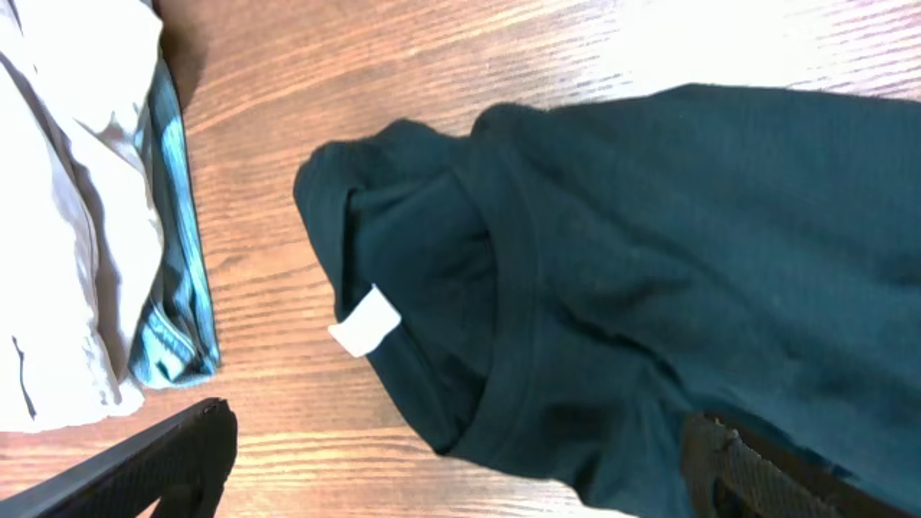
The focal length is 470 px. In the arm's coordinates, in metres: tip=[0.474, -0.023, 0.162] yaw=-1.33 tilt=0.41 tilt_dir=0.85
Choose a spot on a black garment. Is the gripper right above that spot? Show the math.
Black garment: at (641, 256)
Going straight down, the gripper lands at: (533, 289)
Error right in the image ≈ 0.053 m
Error up in the image ≈ 0.020 m
Image right, in the arm's axes = (cos(yaw), sin(yaw)) = (cos(-1.33), sin(-1.33)) = (0.238, -0.971)
Image up, in the arm's axes = (-sin(yaw), cos(yaw)) = (0.971, 0.238)
Move = error right * image right + error up * image up = 0.053 * (0.238, -0.971) + 0.020 * (0.971, 0.238) = (0.032, -0.047) m
New position = tip + move = (0.474, -0.023) + (0.032, -0.047) = (0.506, -0.070) m
Length of the move = sqrt(0.032^2 + (-0.047)^2) = 0.057 m
Lined up (within 0.02 m)? 0.057 >= 0.02, so no
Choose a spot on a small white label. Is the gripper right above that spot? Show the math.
Small white label: at (371, 321)
Going straight down, the gripper lands at: (533, 289)
Error right in the image ≈ -0.091 m
Error up in the image ≈ -0.023 m
Image right, in the arm's axes = (cos(yaw), sin(yaw)) = (cos(-1.33), sin(-1.33)) = (0.238, -0.971)
Image up, in the arm's axes = (-sin(yaw), cos(yaw)) = (0.971, 0.238)
Move = error right * image right + error up * image up = -0.091 * (0.238, -0.971) + (-0.023) * (0.971, 0.238) = (-0.044, 0.083) m
New position = tip + move = (0.474, -0.023) + (-0.044, 0.083) = (0.430, 0.060) m
Length of the move = sqrt((-0.044)^2 + 0.083^2) = 0.094 m
Lined up (within 0.02 m)? 0.094 >= 0.02, so no
